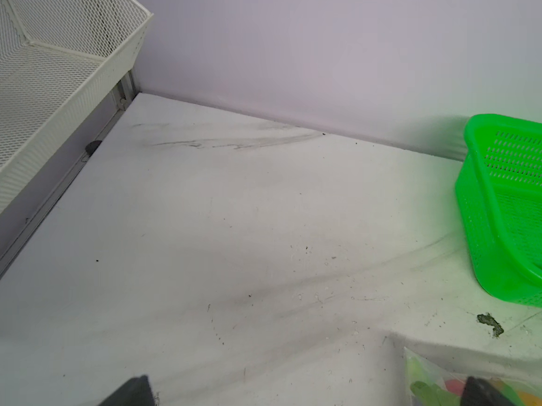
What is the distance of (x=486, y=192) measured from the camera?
0.326 metres

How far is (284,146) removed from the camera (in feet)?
1.619

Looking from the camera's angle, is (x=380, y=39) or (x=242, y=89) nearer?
(x=380, y=39)

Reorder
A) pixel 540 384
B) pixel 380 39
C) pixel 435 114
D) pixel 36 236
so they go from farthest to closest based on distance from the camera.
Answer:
pixel 435 114
pixel 380 39
pixel 36 236
pixel 540 384

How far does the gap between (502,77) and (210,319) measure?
19.59 inches

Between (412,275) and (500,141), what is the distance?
0.244m

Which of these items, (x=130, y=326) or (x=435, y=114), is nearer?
(x=130, y=326)

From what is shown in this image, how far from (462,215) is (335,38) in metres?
0.299

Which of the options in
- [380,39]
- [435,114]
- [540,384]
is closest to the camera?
[540,384]

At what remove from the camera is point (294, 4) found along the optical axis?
43.6 centimetres

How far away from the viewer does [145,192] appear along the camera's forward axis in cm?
42.2

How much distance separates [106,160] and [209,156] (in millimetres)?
130

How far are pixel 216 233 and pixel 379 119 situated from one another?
32.5cm

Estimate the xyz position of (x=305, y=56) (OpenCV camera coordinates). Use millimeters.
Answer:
(54, -205, 479)

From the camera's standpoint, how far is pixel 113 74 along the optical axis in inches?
11.26

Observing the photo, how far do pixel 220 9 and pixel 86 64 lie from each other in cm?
20.7

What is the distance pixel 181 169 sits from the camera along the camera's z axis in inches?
17.75

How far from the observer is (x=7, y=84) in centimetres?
32.2

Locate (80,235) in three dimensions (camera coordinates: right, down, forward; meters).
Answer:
(-0.209, 0.035, 0.381)

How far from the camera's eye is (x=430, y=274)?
0.369m

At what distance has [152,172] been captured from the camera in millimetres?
445

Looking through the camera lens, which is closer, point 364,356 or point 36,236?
point 364,356

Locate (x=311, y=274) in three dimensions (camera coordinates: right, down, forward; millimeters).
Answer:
(49, 79, 362)
